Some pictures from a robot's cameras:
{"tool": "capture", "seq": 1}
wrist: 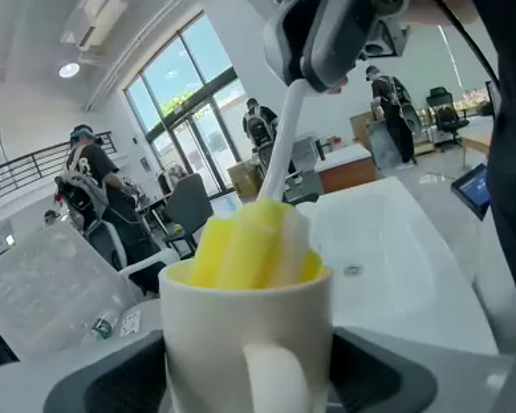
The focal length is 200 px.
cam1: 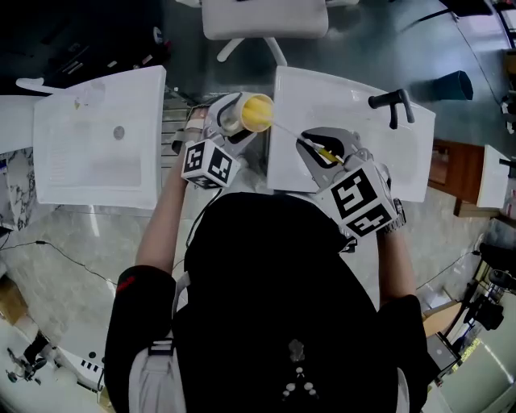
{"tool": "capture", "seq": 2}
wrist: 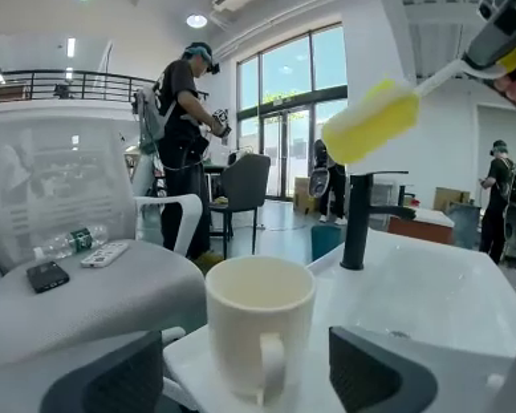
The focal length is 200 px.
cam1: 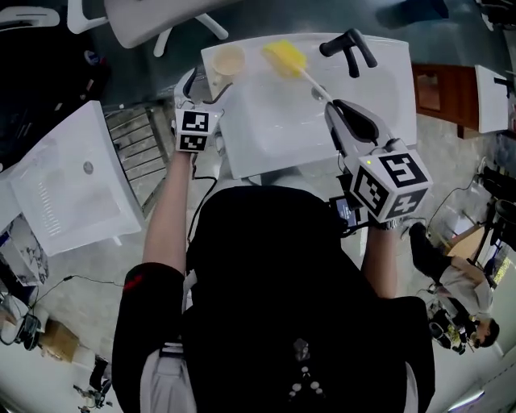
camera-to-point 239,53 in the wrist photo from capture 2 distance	5.09 m
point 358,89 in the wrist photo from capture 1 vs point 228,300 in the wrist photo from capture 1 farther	point 358,89 in the wrist photo from capture 1
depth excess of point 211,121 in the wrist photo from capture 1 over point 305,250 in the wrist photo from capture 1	4.53 m
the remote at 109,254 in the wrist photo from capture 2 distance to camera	0.40 m
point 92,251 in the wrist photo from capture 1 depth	0.60 m
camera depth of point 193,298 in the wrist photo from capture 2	0.37 m
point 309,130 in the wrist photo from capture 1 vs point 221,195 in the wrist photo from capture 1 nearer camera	point 309,130 in the wrist photo from capture 1
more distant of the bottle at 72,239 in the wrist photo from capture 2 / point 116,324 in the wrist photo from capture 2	the bottle at 72,239 in the wrist photo from capture 2
